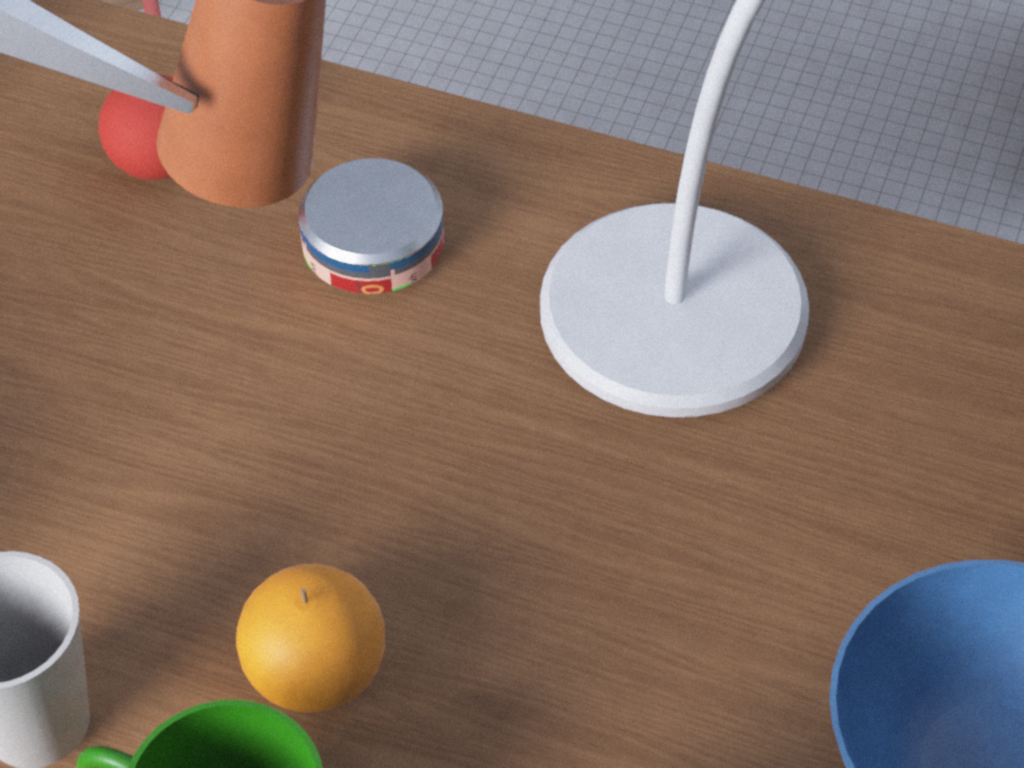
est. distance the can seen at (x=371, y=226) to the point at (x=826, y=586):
338 millimeters.
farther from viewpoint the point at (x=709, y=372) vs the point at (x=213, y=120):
The point at (x=709, y=372).
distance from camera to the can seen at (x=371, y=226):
1211 millimeters.
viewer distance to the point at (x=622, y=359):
1170 millimeters.
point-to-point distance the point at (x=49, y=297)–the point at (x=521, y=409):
291 millimeters.
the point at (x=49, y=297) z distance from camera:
1225 millimeters.
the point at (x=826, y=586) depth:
1097 millimeters.
